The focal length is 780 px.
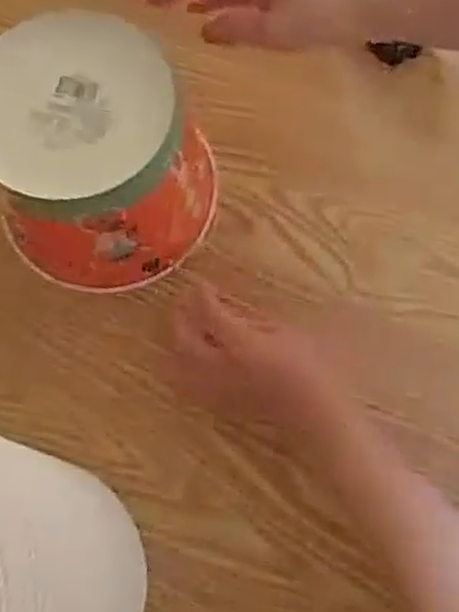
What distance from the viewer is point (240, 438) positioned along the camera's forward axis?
54.8 centimetres

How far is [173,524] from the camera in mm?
534

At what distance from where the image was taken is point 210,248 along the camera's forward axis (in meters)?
0.581

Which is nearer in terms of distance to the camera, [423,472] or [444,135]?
[423,472]

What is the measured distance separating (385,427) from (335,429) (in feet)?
0.115

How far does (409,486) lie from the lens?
54.1 cm

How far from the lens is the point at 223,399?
55.4 centimetres

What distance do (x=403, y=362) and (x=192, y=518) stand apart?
0.597ft

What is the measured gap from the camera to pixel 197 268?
57.6 centimetres

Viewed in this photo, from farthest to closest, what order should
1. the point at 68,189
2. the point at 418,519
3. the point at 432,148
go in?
the point at 432,148 > the point at 418,519 > the point at 68,189

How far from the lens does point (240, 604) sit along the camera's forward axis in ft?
1.700

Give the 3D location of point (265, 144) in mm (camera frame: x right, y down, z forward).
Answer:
(28, -127, 607)

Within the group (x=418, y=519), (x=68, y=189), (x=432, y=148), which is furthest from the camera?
(x=432, y=148)

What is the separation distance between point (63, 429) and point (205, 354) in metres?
0.110

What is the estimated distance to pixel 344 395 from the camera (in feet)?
1.814

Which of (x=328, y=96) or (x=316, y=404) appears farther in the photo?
(x=328, y=96)

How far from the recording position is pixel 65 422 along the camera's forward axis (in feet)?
1.809

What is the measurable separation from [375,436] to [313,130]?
24.1cm

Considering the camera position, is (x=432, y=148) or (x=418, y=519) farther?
(x=432, y=148)

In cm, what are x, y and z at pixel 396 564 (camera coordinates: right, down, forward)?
(11.2, 17.3, 52.9)

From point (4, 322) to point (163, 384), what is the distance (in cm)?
12.5

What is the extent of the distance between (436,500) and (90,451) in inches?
9.45

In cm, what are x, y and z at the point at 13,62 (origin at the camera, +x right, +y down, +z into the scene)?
(-13.2, -15.0, 47.9)
